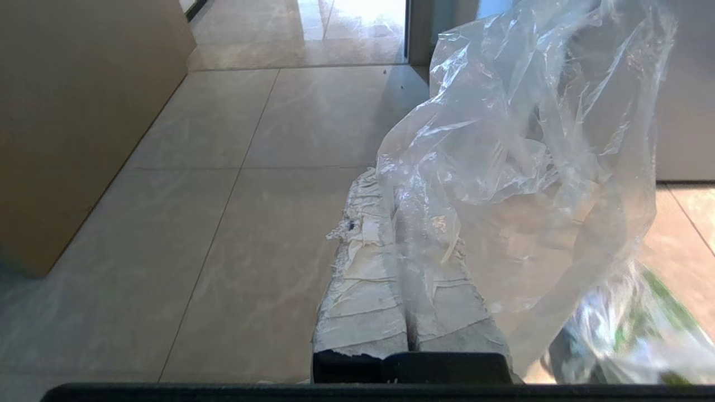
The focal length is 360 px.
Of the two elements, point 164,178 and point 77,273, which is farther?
point 164,178

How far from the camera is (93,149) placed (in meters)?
1.04

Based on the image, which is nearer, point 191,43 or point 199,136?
point 199,136

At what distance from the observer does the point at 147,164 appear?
1.15m

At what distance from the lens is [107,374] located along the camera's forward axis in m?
0.72

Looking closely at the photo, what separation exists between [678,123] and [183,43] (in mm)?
1746

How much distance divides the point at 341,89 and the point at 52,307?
1079 mm

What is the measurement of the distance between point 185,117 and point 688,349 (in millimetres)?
1486

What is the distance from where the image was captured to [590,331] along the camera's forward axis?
63.4 centimetres

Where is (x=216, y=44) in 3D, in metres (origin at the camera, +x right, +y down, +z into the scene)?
(-0.670, -0.747, 1.707)

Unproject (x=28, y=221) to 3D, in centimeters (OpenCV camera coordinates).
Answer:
(-77.5, 4.6, 84.8)

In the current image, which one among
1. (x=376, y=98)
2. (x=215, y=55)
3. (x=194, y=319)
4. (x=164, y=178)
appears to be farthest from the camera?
(x=215, y=55)

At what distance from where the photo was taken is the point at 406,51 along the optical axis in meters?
1.46

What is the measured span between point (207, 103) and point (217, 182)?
0.46 m

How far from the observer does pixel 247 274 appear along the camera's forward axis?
0.86 m

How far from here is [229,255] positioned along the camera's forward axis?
2.963ft

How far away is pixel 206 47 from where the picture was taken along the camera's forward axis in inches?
66.39
